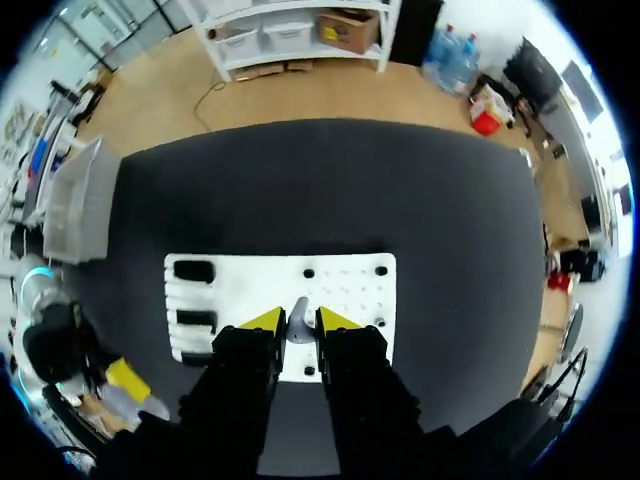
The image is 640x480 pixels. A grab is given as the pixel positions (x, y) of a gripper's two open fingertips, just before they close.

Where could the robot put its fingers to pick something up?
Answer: [[198, 332], [202, 301]]

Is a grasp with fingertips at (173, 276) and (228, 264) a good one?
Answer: Yes

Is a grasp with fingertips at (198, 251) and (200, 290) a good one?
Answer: Yes

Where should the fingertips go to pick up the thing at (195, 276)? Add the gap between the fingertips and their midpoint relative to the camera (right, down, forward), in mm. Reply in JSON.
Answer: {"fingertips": [[199, 251], [199, 289]], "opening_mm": 47, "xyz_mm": [-132, 46, 232]}

